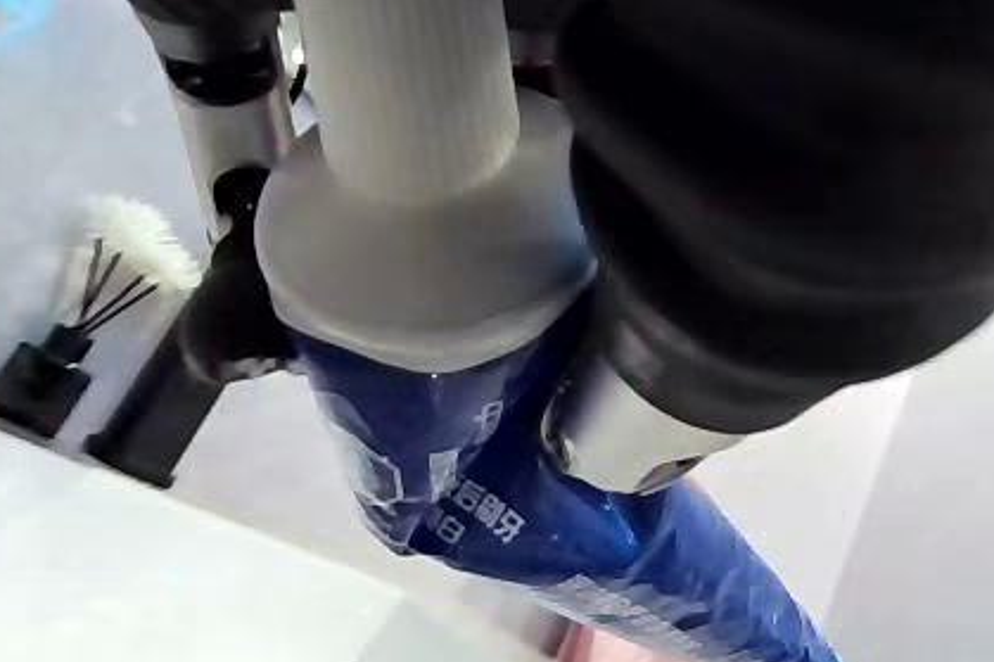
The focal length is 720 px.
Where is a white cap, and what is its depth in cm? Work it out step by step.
Location: (402, 15)
Opposite edges: (309, 66), (504, 27)
Span in the image = √((504 − 309)² + (66 − 27)²) = 199 px
True span ≈ 2.0 cm
Depth = focal length × true span ÷ span in the image = 720 × 2.0 ÷ 199 = 7.2 cm
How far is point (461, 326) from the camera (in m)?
0.079
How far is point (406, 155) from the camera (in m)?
0.078
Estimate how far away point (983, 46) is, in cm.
4.3
